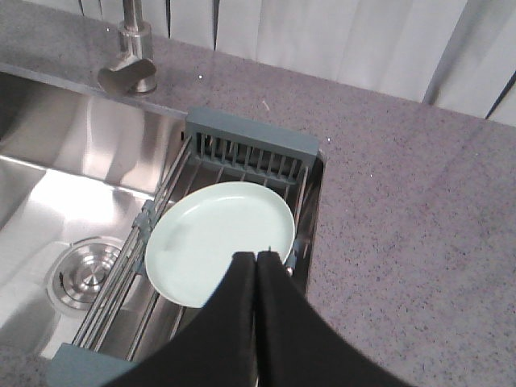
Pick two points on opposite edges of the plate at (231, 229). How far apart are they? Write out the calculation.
Actual size ≈ 18.2 cm
Endpoints: (147, 276), (285, 201)
Size in pixels = sqrt((285 - 147)^2 + (276 - 201)^2) = 157 px
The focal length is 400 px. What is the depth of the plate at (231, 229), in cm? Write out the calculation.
Distance from the camera = focal length * actual size / size in pixels = 400 * 18.2 / 157 = 46.4 cm
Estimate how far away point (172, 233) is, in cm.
51.1
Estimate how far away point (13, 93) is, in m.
0.615
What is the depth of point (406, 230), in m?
0.483
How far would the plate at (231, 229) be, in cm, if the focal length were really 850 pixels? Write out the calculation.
Distance from the camera = focal length * actual size / size in pixels = 850 * 18.2 / 157 = 98.5 cm
